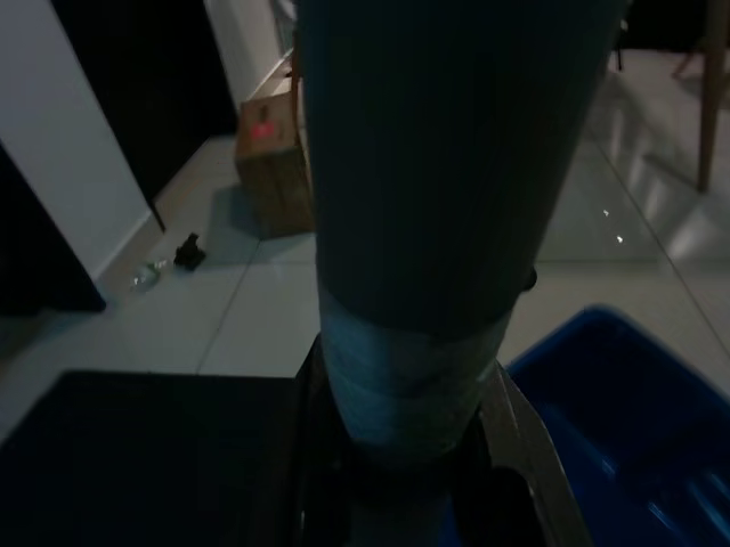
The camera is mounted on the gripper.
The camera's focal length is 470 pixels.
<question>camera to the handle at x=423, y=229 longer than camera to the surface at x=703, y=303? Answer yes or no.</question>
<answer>No.</answer>
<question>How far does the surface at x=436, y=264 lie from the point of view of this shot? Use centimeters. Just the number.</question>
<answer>6.2</answer>
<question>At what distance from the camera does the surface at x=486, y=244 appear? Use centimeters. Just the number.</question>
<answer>6.1</answer>
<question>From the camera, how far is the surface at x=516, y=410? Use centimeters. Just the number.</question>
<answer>7.3</answer>
